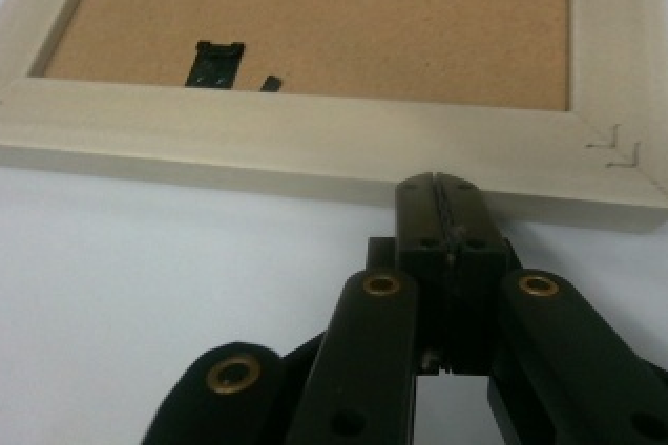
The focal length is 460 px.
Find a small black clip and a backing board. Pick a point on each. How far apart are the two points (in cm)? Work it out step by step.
Small black clip: at (215, 66), depth ≈ 13.6 cm
Backing board: at (345, 5), depth ≈ 14.6 cm
Difference across the image ≈ 4.4 cm
Depth difference = 14.6 − 13.6 = 1.0 cm
Straight-line distance = √(difference across the image² + depth difference²) = √(4.4² + 1.0²) = 4.5 cm
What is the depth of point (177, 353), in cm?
12.0
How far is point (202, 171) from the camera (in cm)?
12.4
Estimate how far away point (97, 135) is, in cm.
12.8
